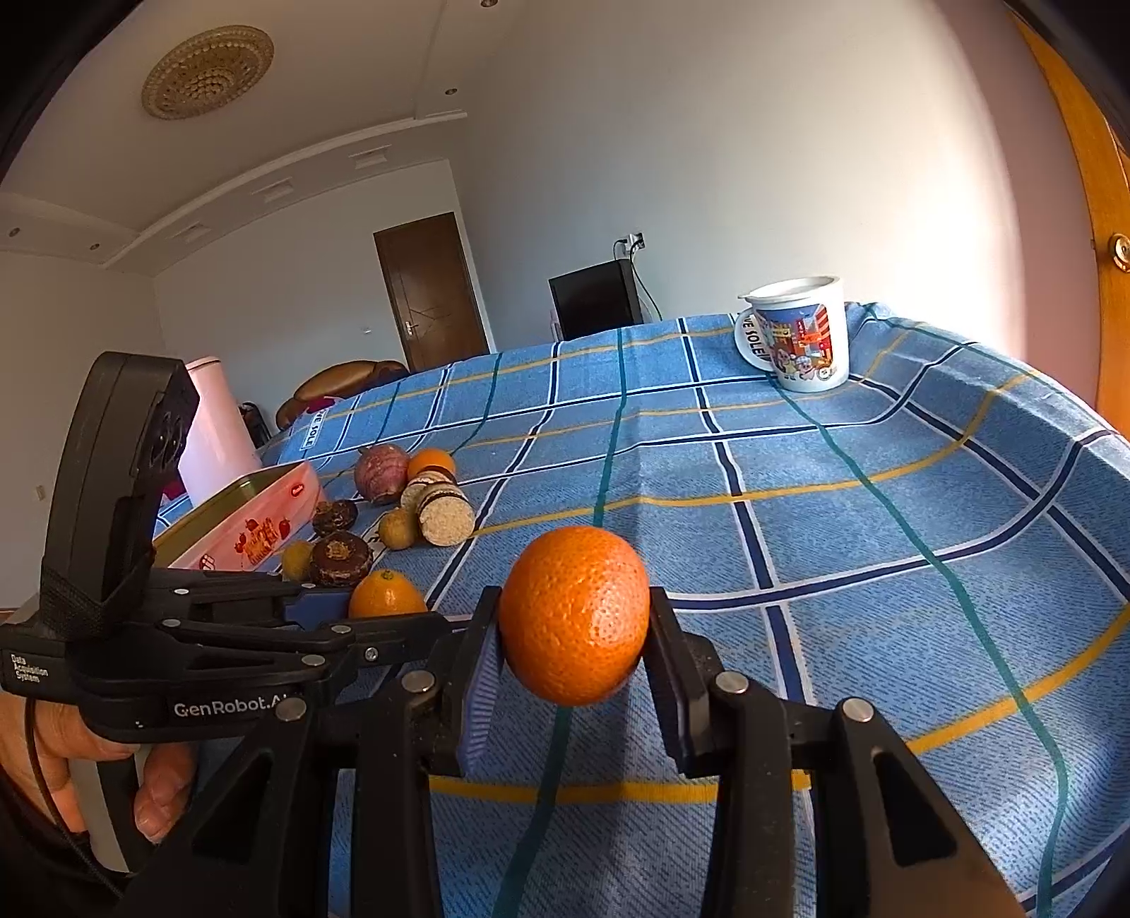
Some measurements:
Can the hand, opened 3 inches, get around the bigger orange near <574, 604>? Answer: yes
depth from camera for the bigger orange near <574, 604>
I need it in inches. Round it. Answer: about 4 inches
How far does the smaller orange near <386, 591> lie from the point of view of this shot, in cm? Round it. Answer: about 15 centimetres
